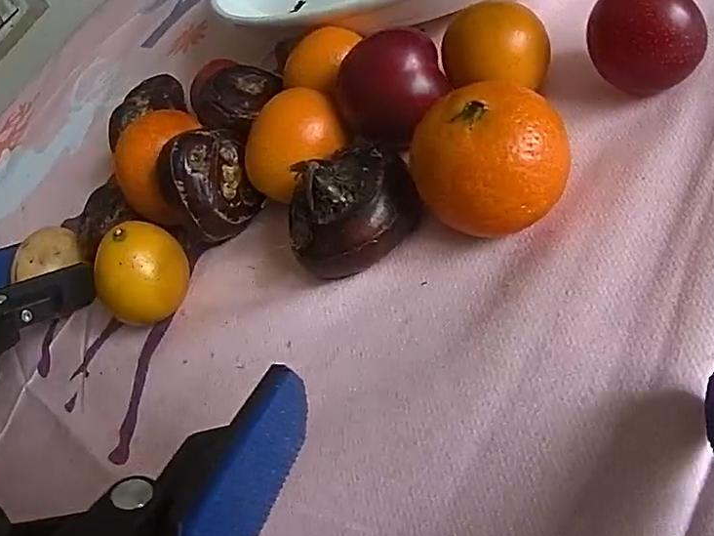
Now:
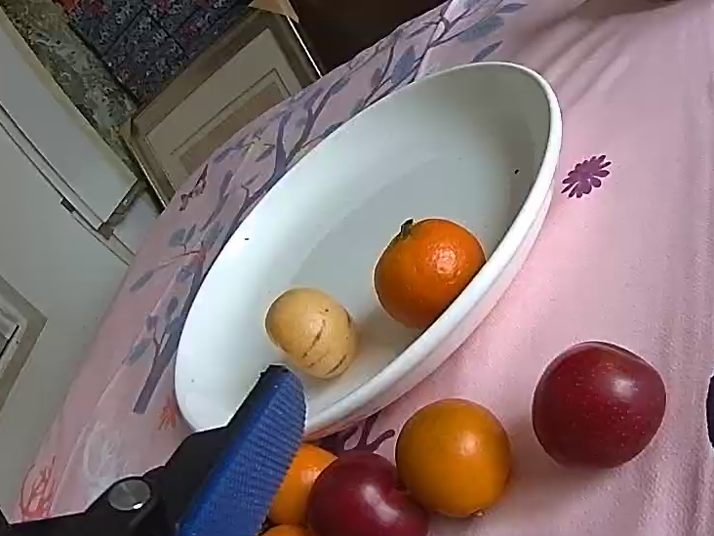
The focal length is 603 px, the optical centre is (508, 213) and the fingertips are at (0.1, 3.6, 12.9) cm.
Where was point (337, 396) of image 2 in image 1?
out of view
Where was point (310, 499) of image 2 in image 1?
[340, 70]
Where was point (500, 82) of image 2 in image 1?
out of view
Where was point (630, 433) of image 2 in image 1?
[673, 58]
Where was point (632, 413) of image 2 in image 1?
[680, 36]
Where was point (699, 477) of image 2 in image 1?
out of view
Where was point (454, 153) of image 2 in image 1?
out of view
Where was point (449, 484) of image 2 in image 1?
[491, 63]
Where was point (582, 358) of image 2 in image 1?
out of view
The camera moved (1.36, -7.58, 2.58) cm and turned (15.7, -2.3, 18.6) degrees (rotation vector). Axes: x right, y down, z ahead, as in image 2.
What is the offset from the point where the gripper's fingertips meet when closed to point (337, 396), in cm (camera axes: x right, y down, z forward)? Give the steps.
Match in image 1: out of view, so can't triangulate
Depth by eye ≈ 25.2 cm
Right of the camera ≈ -7.6 cm
Down from the camera ≈ 8.2 cm
From the fingertips = (right, down, depth) − fingertips = (-7.6, 8.2, 25.2) − (0.1, 3.6, 12.9) = (-7.7, 4.6, 12.3) cm
If I closed now, would that point be between the fingertips? no
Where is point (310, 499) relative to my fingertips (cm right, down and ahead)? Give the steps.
Match in image 1: (340, 70)
Lens distortion: too large to triangulate
Depth by eye ≈ 17.9 cm
Right of the camera ≈ -6.7 cm
Down from the camera ≈ 9.6 cm
From the fingertips = (right, down, depth) − fingertips = (-6.7, 9.6, 17.9) − (0.1, 3.6, 12.9) = (-6.8, 6.0, 5.0) cm
If I closed now, would that point be between the fingertips? no
